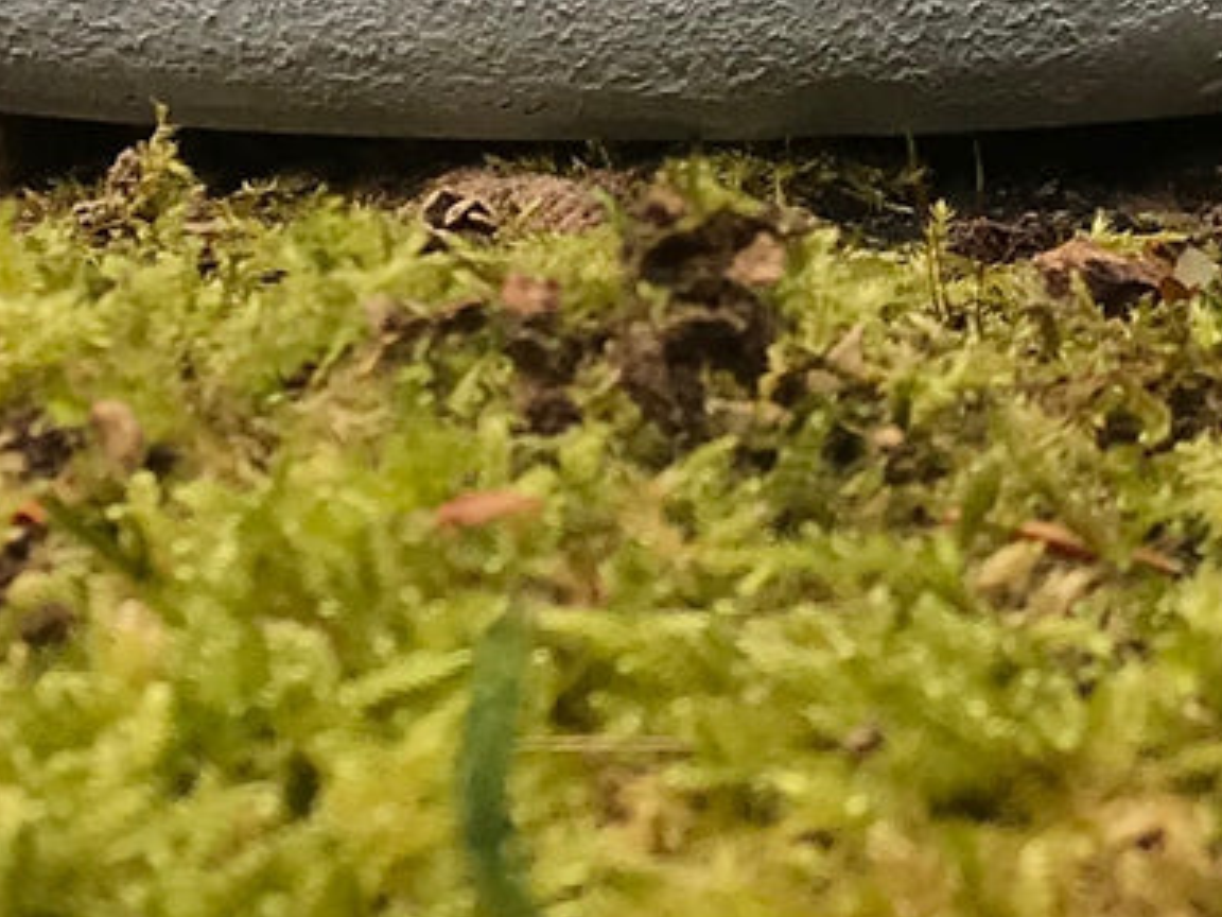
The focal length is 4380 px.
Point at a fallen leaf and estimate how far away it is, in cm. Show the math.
Location: (513, 202)
Opposite edges: (421, 205), (606, 202)
Size in pixels = √((606 − 421)² + (205 − 202)²) = 185 px
Real size ≈ 1.6 cm
Distance from the camera = focal length × real size ÷ size in pixels = 4380 × 1.6 ÷ 185 = 37.9 cm
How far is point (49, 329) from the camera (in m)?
0.350
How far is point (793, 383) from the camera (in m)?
0.344
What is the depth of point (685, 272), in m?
0.347
